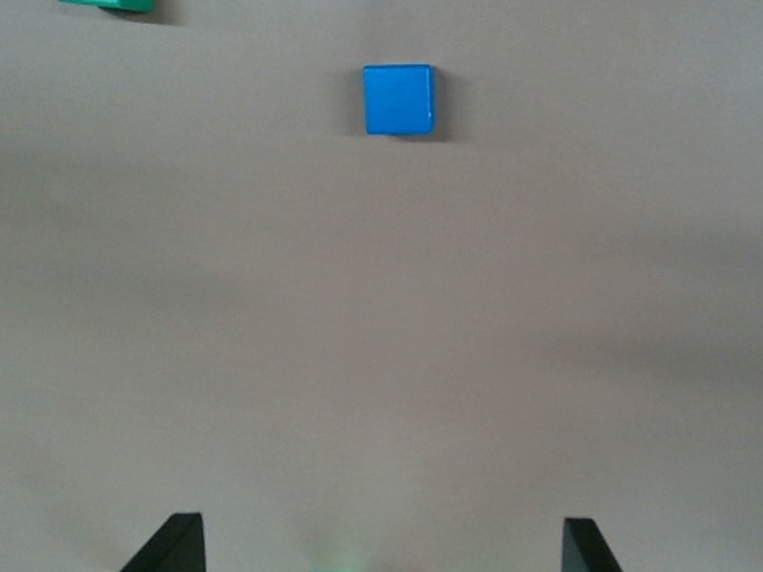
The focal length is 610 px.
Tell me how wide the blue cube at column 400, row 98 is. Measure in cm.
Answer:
The width of the blue cube at column 400, row 98 is 5.6 cm.
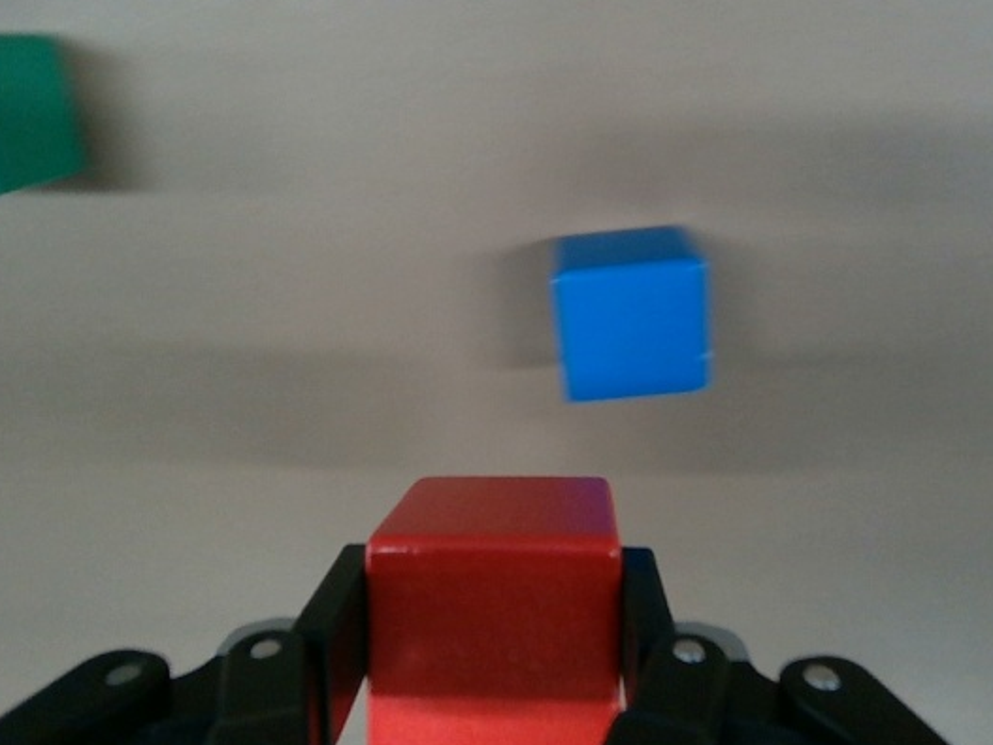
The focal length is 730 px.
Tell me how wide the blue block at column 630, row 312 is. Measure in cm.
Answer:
The width of the blue block at column 630, row 312 is 5.1 cm.
